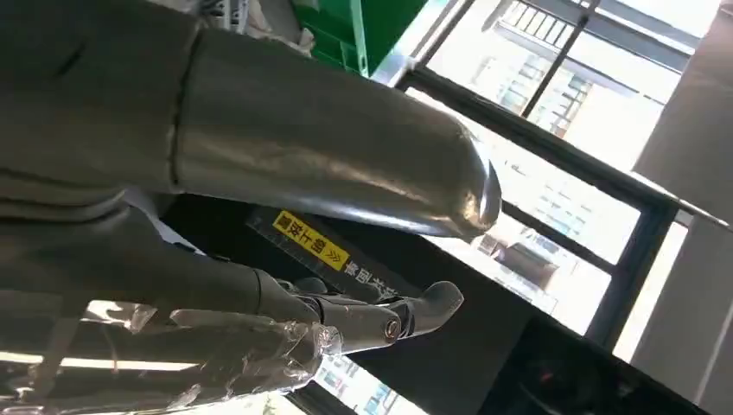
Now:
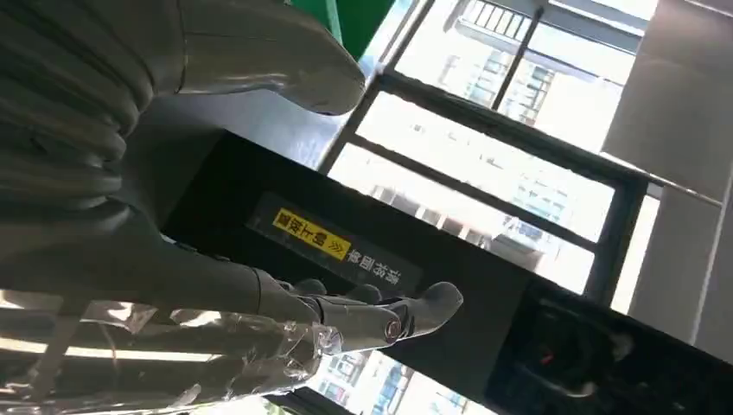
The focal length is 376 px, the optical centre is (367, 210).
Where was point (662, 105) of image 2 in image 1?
[704, 129]
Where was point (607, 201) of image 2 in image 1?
[631, 224]
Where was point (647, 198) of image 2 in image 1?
[675, 225]
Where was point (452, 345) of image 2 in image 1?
[441, 373]
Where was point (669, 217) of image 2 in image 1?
[695, 249]
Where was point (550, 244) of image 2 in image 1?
[566, 258]
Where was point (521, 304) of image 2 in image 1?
[518, 340]
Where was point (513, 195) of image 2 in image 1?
[534, 205]
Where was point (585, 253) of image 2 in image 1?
[602, 274]
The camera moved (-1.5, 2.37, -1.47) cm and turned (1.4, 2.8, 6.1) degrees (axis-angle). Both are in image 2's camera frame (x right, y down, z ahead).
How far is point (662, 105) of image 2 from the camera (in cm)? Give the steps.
Same point in image 1: (704, 129)
Lens distortion: small
Corrected for the turn = (704, 129) rotated by (-1.4, -2.8, -6.1) degrees = (661, 109)
Shift in y = 109 - 105 = 4 px, too small to triangulate
Estimated depth ≈ 198.3 cm
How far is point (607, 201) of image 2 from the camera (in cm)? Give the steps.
Same point in image 1: (631, 224)
Lens distortion: small
Corrected for the turn = (631, 224) rotated by (-1.4, -2.8, -6.1) degrees = (605, 206)
Shift in y = 206 - 201 = 5 px, too small to triangulate
Estimated depth ≈ 203.3 cm
